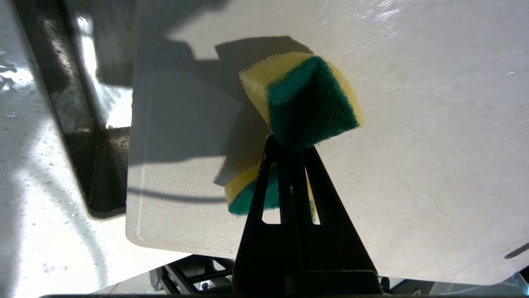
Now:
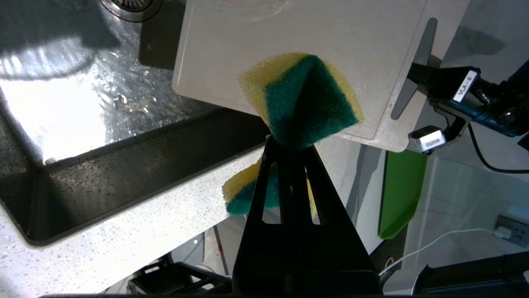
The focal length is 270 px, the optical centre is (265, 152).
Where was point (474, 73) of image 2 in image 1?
out of view
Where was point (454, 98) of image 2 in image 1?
out of view
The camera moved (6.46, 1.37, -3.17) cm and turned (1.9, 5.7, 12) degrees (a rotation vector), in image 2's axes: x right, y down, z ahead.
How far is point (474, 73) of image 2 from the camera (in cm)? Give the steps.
In image 1: out of view, so can't triangulate
Depth ≈ 35.5 cm
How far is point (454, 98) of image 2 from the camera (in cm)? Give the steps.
In image 1: out of view, so can't triangulate
Depth ≈ 36.3 cm
